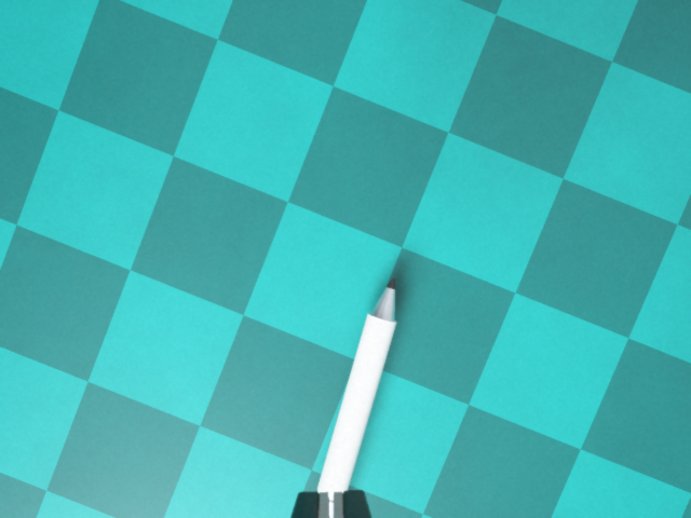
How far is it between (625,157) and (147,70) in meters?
0.179

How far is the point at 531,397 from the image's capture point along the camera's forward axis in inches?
8.64

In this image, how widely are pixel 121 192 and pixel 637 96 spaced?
7.64 inches

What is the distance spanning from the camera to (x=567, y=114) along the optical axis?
0.214m

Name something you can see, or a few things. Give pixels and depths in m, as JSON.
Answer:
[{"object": "marker", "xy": [358, 396], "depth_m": 0.209}]

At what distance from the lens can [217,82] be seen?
0.215 m

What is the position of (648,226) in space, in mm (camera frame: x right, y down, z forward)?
(112, -12, 216)

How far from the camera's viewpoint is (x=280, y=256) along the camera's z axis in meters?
0.218

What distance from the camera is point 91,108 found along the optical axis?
21.6cm

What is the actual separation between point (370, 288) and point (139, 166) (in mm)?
97

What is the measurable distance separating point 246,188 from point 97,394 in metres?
0.097

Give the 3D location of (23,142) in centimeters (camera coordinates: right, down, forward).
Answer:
(-12.0, -4.3, 21.7)

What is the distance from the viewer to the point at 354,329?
0.718 feet

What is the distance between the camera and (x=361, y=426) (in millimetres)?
211

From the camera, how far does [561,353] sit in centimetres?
21.8
